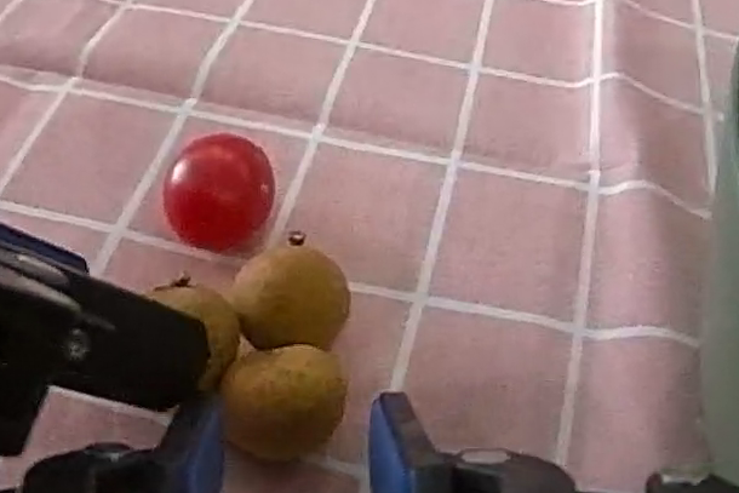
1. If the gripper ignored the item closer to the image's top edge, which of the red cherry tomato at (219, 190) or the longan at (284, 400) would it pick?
the longan
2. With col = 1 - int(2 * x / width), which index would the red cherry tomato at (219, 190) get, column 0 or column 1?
column 1
